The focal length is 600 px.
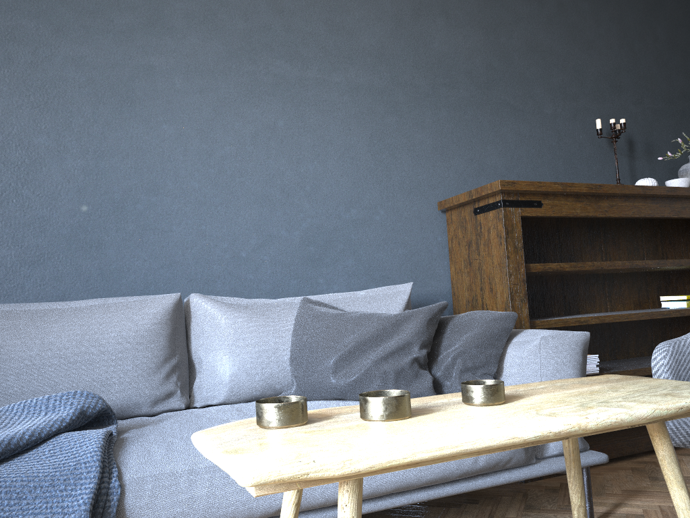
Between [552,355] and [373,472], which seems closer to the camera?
[373,472]

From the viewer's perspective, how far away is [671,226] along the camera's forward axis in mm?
3286

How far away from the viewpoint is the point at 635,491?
6.95 feet

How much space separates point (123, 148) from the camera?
7.32 feet

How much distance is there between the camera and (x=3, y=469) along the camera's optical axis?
4.11 feet

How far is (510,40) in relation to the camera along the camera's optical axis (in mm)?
3015

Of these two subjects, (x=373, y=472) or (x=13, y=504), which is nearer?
(x=373, y=472)

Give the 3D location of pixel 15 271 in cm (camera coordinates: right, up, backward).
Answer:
(-113, -1, -205)

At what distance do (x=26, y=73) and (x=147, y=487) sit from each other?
1598mm

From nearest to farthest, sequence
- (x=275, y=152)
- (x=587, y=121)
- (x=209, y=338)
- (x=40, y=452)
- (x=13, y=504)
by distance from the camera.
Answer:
(x=13, y=504) → (x=40, y=452) → (x=209, y=338) → (x=275, y=152) → (x=587, y=121)

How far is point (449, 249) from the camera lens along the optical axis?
8.93ft

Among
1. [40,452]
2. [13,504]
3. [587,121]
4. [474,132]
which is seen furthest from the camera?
[587,121]

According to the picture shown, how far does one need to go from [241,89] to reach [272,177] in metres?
0.38

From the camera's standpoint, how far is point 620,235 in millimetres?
3129

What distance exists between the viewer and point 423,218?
2.72m

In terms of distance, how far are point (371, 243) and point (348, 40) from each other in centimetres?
91

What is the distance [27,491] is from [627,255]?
2.92m

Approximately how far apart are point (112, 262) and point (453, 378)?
1.28 metres

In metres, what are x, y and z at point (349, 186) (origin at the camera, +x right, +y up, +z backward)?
(0.02, 0.35, -2.58)

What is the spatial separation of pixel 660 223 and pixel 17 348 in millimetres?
3109

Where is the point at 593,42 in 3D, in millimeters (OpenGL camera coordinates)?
(1352, 1225, -3245)

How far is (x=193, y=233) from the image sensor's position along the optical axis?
7.55 feet

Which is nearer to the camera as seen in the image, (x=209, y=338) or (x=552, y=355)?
(x=552, y=355)
